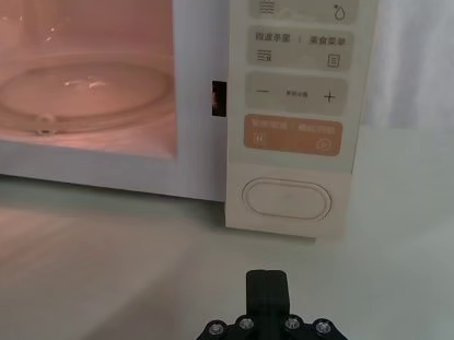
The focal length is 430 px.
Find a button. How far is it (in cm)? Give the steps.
Position in the image: (286, 199)
Edge pixels: (242, 194), (331, 203)
Span in the image = sqrt((331 - 242)^2 + (203 - 194)^2) = 89 px
True span ≈ 5.8 cm
Depth = focal length * true span / span in the image = 430 * 5.8 / 89 = 28.0 cm
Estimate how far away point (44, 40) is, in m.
0.574
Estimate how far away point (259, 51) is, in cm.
24.3
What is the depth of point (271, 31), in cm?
23.7
